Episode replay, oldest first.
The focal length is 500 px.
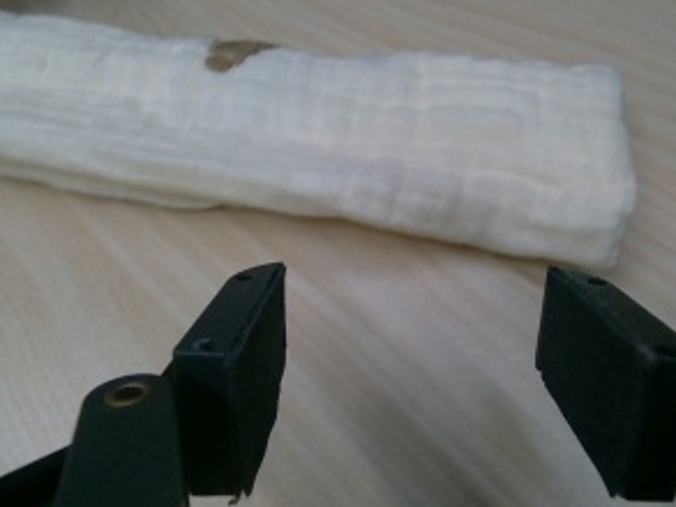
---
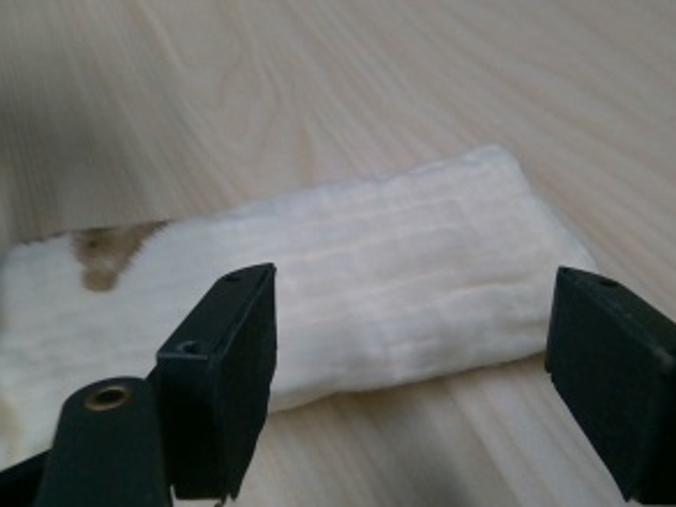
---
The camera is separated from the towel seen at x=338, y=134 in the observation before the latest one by 160 millimeters.
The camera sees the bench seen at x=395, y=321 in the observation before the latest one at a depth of 137 millimeters.
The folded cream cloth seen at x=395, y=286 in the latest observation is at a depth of 147 millimeters.
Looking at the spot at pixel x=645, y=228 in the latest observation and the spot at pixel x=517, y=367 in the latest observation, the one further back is the spot at pixel x=645, y=228 in the latest observation.
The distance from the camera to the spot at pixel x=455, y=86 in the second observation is 212 millimeters.
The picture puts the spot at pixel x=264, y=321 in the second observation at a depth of 89 millimeters.
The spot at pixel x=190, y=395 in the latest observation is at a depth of 68 millimeters.
